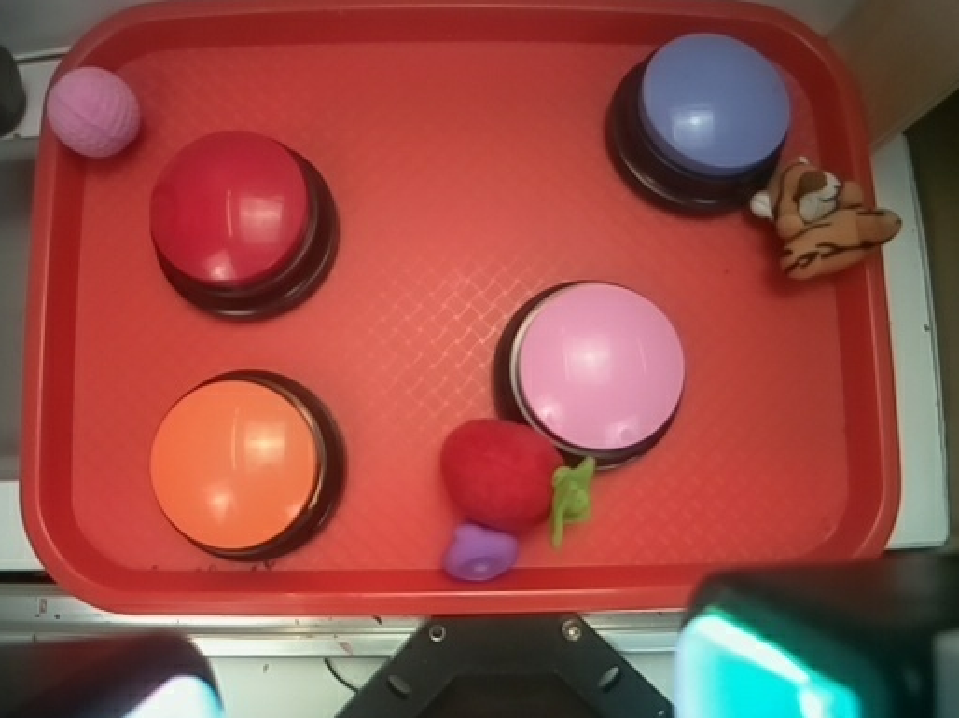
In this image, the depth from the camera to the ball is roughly 26.2 cm.
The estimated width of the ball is 4.2 cm.
